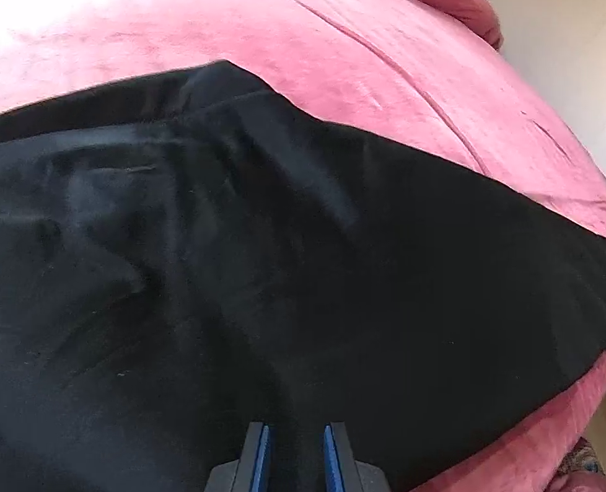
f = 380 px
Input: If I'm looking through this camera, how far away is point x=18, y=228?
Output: Estimated at 136 millimetres.
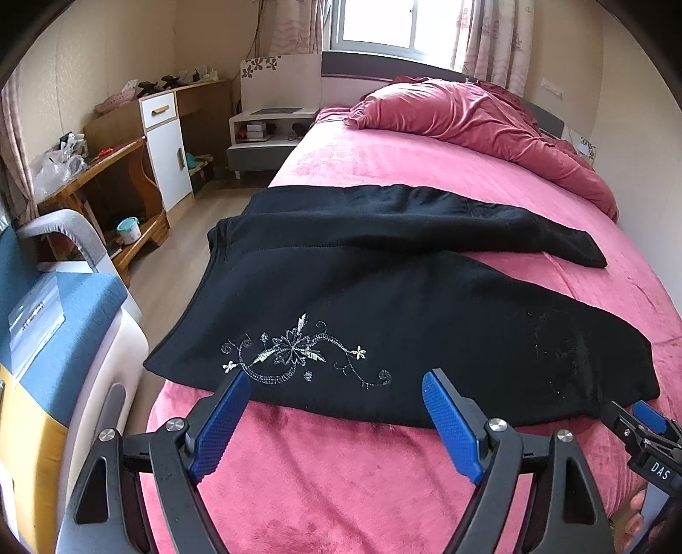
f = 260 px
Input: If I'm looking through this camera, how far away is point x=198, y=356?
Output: Estimated at 219 millimetres.
